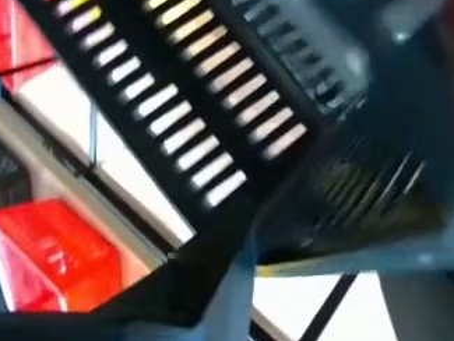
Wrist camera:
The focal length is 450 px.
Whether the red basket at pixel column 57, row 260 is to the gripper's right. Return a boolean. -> false
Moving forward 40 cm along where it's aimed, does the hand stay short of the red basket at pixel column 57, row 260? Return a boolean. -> false
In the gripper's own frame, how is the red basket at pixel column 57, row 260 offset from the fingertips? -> left: 18.7 cm, down: 15.0 cm, forward: 20.3 cm
